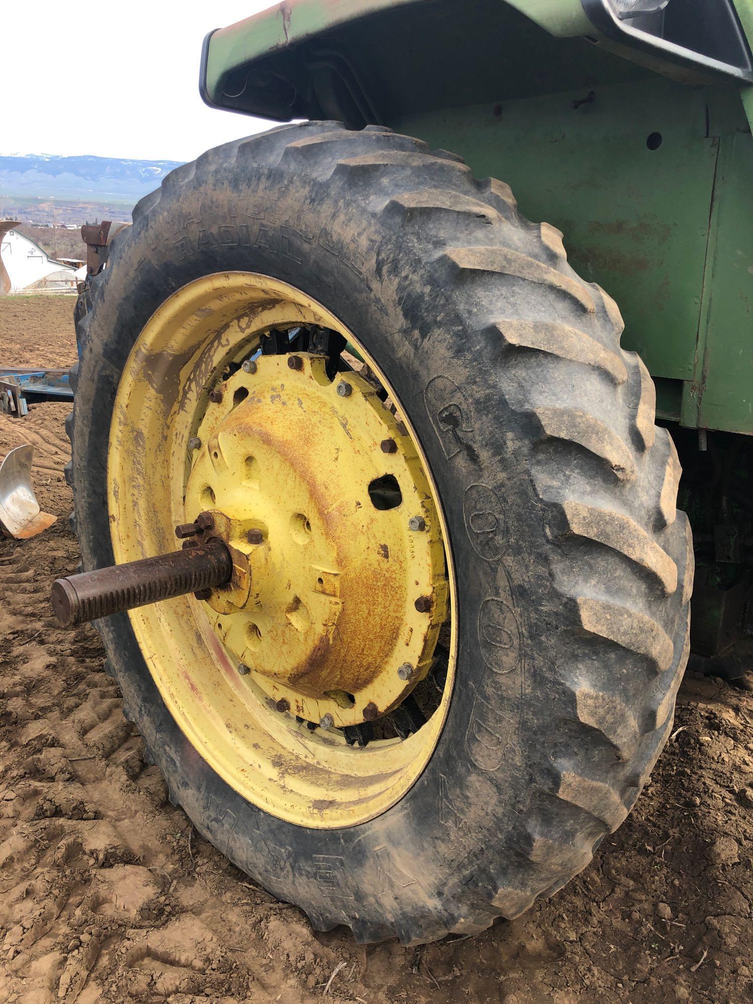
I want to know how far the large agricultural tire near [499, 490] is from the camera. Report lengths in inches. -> Roughly 70.0 inches from the viewpoint.
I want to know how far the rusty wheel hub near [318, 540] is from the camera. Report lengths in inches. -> Roughly 87.0 inches from the viewpoint.
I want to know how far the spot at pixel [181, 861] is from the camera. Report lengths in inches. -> Roughly 99.5 inches from the viewpoint.
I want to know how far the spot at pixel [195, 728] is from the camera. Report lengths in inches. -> Roughly 104.5 inches from the viewpoint.
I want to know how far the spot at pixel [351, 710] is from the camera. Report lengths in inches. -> Roughly 94.2 inches from the viewpoint.
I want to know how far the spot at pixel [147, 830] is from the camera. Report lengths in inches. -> Roughly 102.9 inches from the viewpoint.
